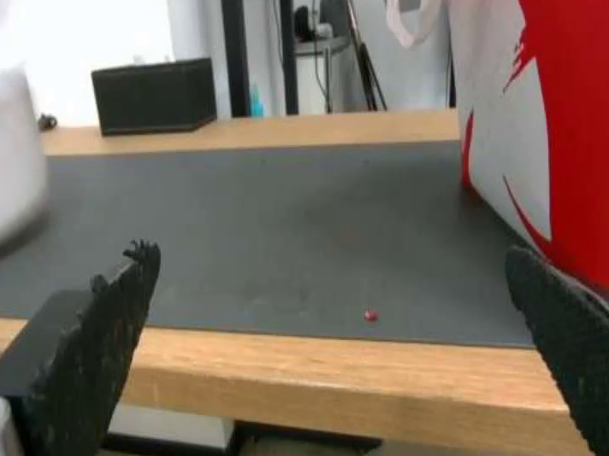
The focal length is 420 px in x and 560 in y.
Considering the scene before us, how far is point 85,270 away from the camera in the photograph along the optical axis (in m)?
0.351

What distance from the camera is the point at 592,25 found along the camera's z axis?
185 mm

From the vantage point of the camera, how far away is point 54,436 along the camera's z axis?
0.075 metres

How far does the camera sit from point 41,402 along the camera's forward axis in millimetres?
72
